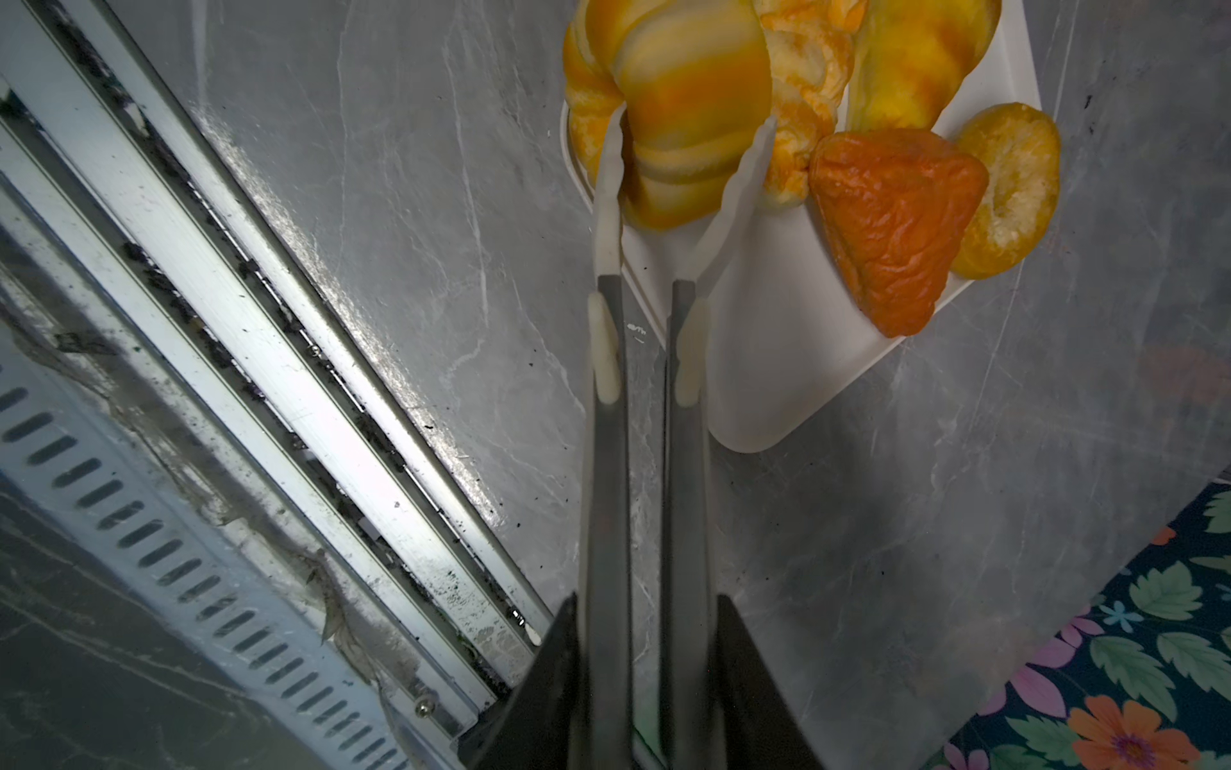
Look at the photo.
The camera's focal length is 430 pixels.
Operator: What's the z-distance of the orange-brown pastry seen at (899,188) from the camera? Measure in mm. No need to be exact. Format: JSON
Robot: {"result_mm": 203}
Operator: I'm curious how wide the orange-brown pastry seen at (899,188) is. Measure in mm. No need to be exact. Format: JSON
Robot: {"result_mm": 84}
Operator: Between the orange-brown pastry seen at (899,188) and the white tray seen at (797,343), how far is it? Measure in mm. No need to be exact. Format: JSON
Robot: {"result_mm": 101}
